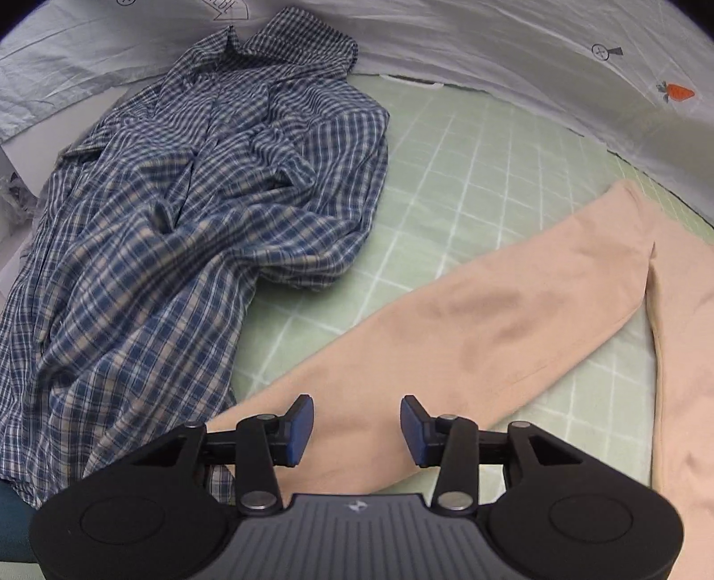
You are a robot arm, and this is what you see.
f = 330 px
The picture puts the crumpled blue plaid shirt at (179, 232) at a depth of 128 millimeters.
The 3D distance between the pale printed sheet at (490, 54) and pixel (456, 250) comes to 398 millimeters.
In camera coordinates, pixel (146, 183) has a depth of 172 millimeters.
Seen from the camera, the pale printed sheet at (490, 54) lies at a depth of 349 millimeters.
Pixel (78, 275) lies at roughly 132 millimeters from the camera.
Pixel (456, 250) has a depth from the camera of 237 millimeters.
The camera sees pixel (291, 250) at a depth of 185 millimeters.
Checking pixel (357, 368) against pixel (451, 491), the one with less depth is pixel (451, 491).
